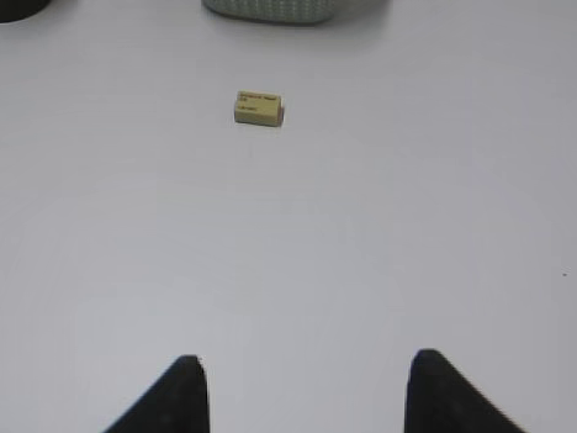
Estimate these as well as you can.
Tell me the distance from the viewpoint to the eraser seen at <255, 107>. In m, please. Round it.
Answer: 0.43 meters
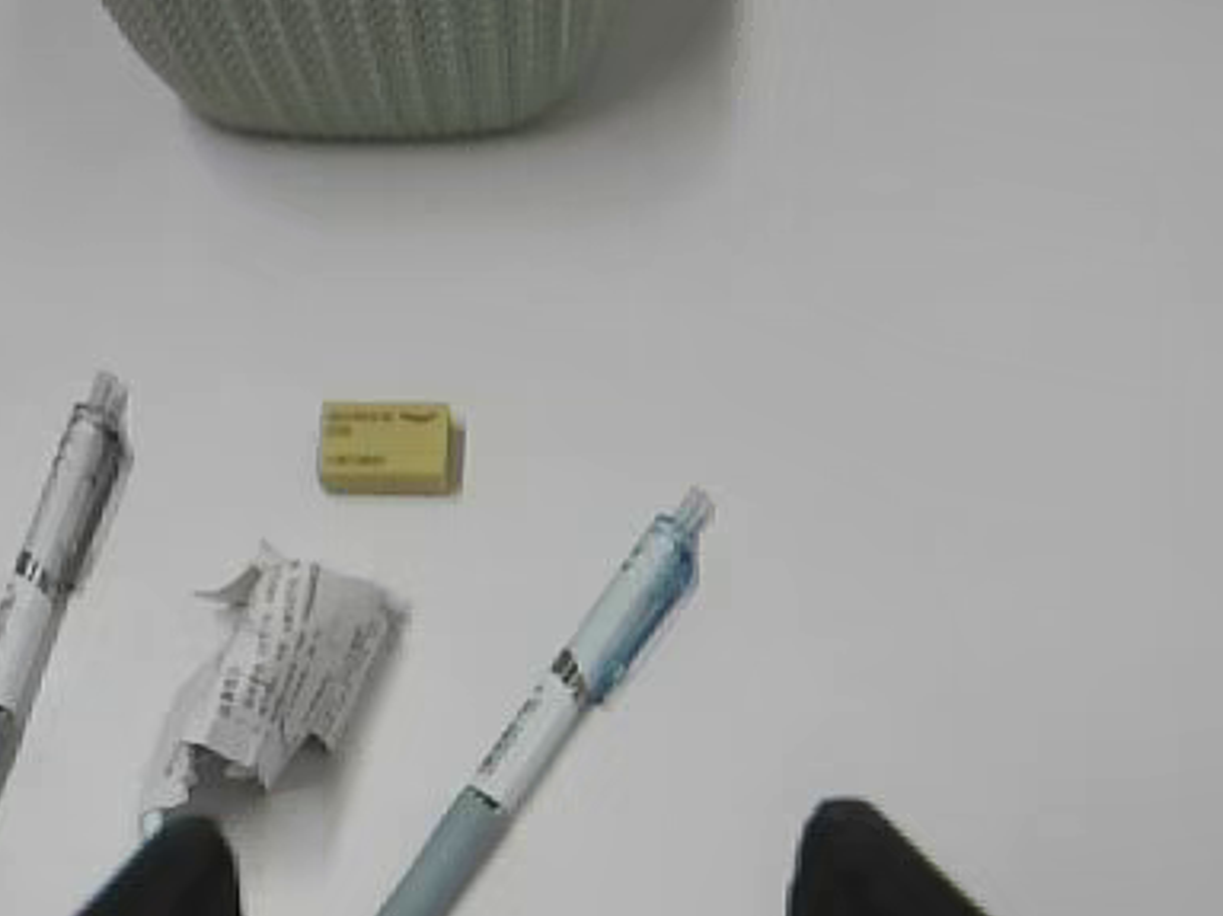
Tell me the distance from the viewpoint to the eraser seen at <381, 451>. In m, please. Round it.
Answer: 0.38 meters
